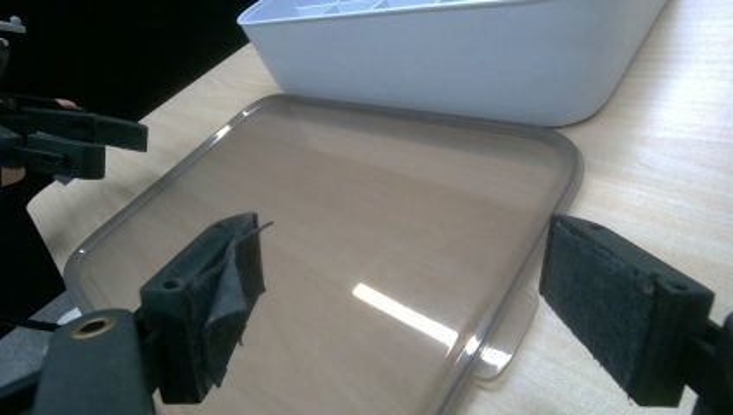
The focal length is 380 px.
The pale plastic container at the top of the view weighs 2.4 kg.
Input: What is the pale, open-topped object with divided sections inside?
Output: It is a plastic storage box with compartments.
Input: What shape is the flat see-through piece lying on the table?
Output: Rectangular with rounded corners
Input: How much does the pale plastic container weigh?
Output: 2.4 kg
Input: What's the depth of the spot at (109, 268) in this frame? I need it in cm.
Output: 27.3
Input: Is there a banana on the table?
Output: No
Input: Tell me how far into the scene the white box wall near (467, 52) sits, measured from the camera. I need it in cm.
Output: 21.4
